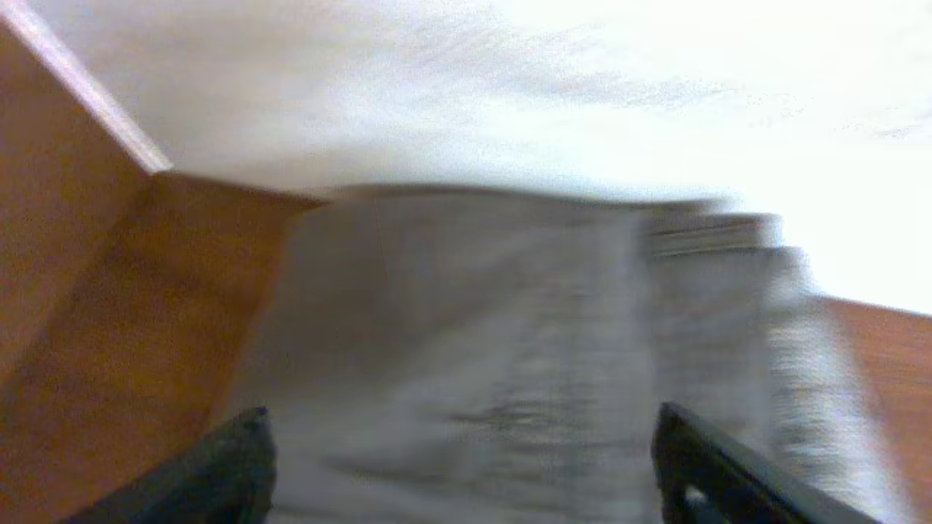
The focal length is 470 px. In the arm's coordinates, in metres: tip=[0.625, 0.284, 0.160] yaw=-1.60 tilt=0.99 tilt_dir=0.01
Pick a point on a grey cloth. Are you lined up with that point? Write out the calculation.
Grey cloth: at (490, 325)
Spot straight below the gripper: (484, 493)
Offset right in the image ≈ 0.005 m
Offset up in the image ≈ 0.084 m
Image right, in the arm's axes = (cos(yaw), sin(yaw)) = (cos(-1.60), sin(-1.60)) = (-0.029, -1.000)
Image up, in the arm's axes = (-sin(yaw), cos(yaw)) = (1.000, -0.029)
Move = offset right × image right + offset up × image up = 0.005 × (-0.029, -1.000) + 0.084 × (1.000, -0.029) = (0.084, -0.007) m
Target = tip + move = (0.625, 0.284) + (0.084, -0.007) = (0.709, 0.277) m
Length of the move = √(0.084² + (-0.007)²) = 0.084 m
Lined up (within 0.02 m)? 0.084 ≥ 0.02, so no
